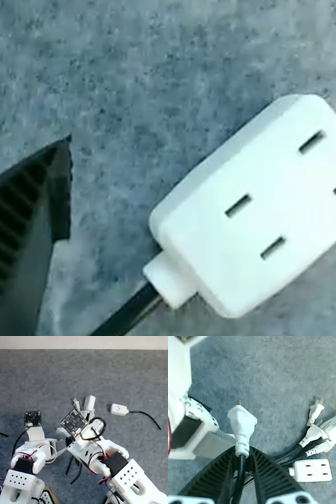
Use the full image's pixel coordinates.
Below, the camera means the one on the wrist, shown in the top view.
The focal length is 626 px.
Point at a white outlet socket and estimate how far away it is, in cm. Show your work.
Location: (269, 207)
Edges: (207, 157), (304, 269)
Size in the image = √((304 − 207)² + (269 − 157)²) = 148 px
Actual size ≈ 3.4 cm
Distance from the camera = focal length × actual size ÷ size in the image = 626 × 3.4 ÷ 148 = 14.4 cm
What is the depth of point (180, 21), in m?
0.172
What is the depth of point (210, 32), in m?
0.168
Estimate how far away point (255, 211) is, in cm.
13.9
